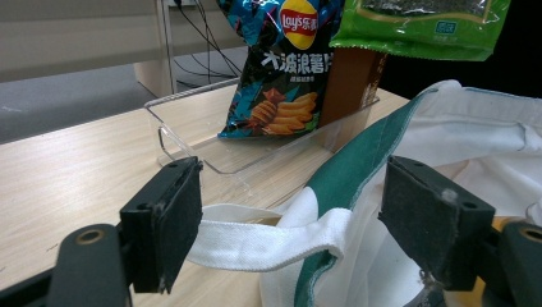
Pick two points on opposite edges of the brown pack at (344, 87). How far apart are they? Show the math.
Actual size: about 6.0 cm
Endpoints: (328, 84), (375, 94)
Size in pixels = sqrt((375 - 328)^2 + (94 - 84)^2) = 48 px
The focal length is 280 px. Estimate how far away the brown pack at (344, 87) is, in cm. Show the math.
Depth = focal length * actual size / size in pixels = 280 * 6.0 / 48 = 35.0 cm
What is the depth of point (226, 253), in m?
0.133
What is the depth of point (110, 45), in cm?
133.8
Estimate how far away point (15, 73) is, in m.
1.153
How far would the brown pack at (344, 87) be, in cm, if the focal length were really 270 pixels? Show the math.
Depth = focal length * actual size / size in pixels = 270 * 6.0 / 48 = 33.8 cm
